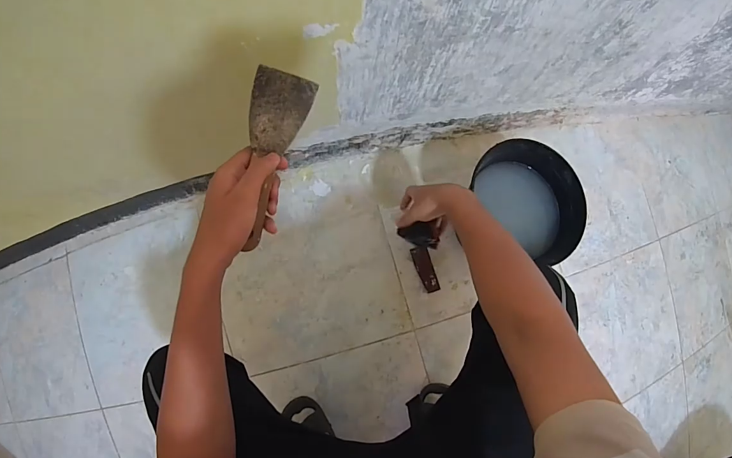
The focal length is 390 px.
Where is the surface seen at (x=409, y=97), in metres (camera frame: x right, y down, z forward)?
(0.075, -0.234, 0.664)

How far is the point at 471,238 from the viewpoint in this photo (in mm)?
464

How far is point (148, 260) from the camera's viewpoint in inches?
31.53

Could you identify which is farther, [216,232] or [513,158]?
[513,158]

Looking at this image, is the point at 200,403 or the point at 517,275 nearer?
the point at 200,403

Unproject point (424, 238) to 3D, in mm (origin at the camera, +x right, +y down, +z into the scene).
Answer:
(101, 15, 672)

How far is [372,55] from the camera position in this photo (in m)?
0.51

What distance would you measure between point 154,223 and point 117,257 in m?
0.13

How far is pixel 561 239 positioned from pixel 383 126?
41.0cm

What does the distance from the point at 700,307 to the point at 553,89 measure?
2.768ft

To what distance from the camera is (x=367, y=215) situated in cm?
85.8

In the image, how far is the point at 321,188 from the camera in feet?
2.82

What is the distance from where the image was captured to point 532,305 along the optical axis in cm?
35.1

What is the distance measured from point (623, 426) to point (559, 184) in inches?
22.39

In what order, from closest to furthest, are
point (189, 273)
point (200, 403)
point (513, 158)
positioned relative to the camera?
point (200, 403), point (189, 273), point (513, 158)

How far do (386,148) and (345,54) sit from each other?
1.274ft

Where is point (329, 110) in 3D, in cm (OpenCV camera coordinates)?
(-6.3, -20.2, 64.6)

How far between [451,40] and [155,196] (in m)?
0.66

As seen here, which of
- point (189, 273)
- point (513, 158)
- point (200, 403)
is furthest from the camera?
point (513, 158)

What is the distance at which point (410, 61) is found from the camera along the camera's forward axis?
21.55 inches

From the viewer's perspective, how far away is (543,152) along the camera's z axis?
26.59 inches

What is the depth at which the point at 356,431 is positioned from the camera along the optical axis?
0.77 meters
